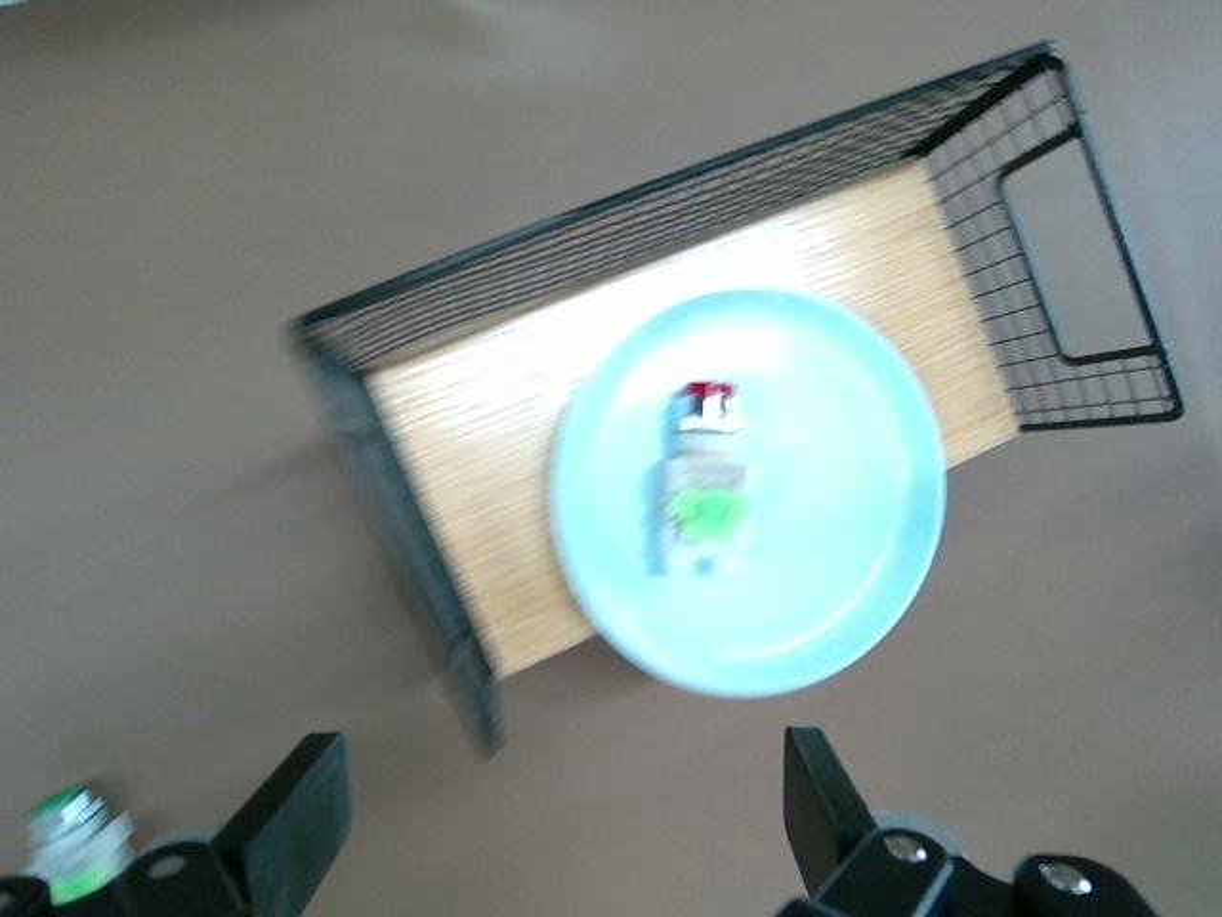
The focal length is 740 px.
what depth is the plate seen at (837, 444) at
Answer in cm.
Maybe 35.5cm.

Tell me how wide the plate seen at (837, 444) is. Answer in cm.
I'd estimate 18.9cm.

